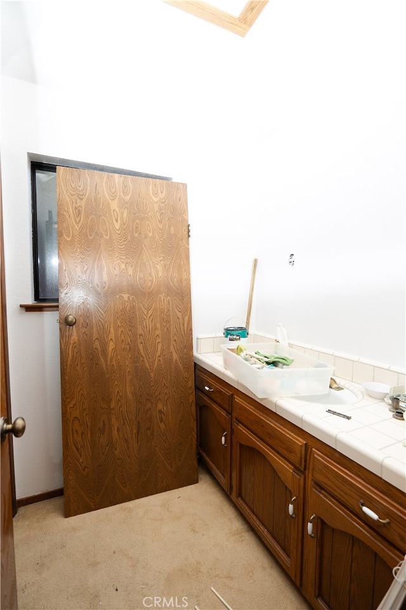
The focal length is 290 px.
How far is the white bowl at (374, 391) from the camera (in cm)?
134.4
